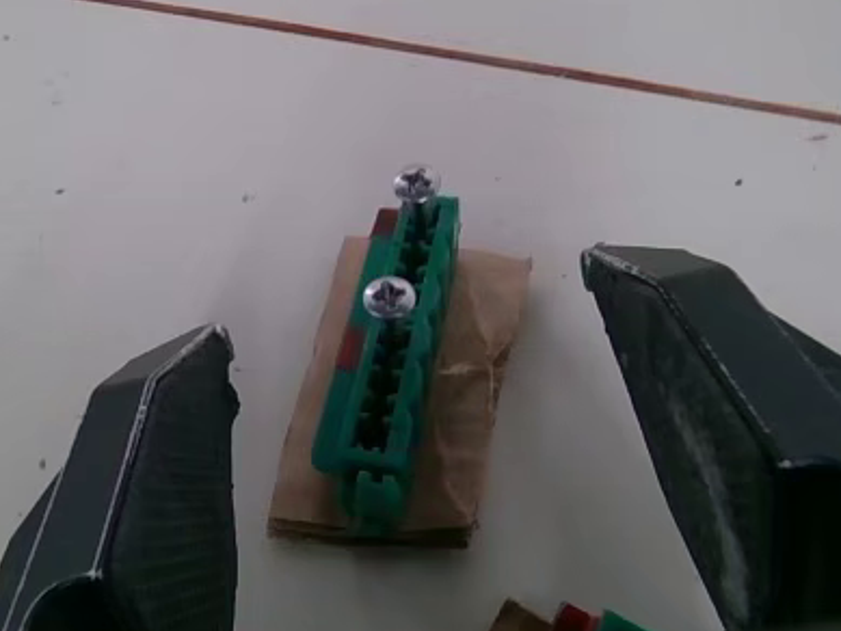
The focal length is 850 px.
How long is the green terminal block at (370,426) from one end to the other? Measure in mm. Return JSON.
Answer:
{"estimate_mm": 40}
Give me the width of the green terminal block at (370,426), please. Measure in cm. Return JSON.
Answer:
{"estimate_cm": 1.1}
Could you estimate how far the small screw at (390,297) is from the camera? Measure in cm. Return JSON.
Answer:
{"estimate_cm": 10.1}
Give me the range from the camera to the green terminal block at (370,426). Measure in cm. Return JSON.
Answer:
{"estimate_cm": 9.2}
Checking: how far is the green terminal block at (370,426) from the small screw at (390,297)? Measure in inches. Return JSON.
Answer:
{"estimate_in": 0.7}
